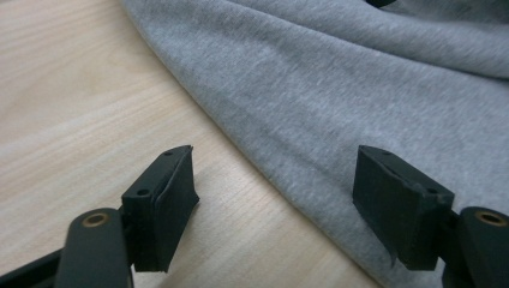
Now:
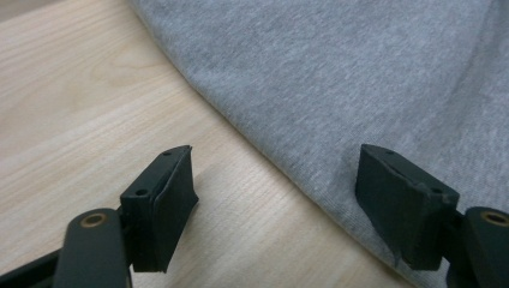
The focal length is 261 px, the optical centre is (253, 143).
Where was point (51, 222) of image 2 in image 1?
[48, 215]
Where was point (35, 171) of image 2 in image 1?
[31, 163]
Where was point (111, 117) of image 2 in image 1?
[108, 112]
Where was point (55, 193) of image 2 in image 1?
[53, 187]
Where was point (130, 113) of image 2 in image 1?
[127, 110]
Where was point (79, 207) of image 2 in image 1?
[77, 200]
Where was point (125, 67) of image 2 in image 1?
[122, 63]
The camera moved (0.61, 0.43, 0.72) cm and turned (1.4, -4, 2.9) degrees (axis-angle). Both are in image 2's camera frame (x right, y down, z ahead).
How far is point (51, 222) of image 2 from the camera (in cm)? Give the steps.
In image 1: (48, 215)
Lens distortion: small
Without the rotation = (48, 215) rotated by (-1.4, 4, -2.9) degrees = (78, 228)
Parallax in x = 78 - 51 = 27 px
Pixels from centre = 78 - 253 = -175 px
Depth = (focal length · move right - pixels from centre · move ahead) / parallax = (261 · 0.61 - (-175) · 0.72) / 27 = (159.21 - (-126)) / 27 = 285.21 / 27 = 10.6 cm
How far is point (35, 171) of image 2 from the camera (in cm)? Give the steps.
In image 1: (31, 163)
Lens distortion: small
Without the rotation = (31, 163) rotated by (-1.4, 4, -2.9) degrees = (62, 178)
Parallax in x = 62 - 35 = 27 px
Pixels from centre = 62 - 253 = -191 px
Depth = (focal length · move right - pixels from centre · move ahead) / parallax = (261 · 0.61 - (-191) · 0.72) / 27 = (159.21 - (-137.52)) / 27 = 296.73 / 27 = 11.0 cm
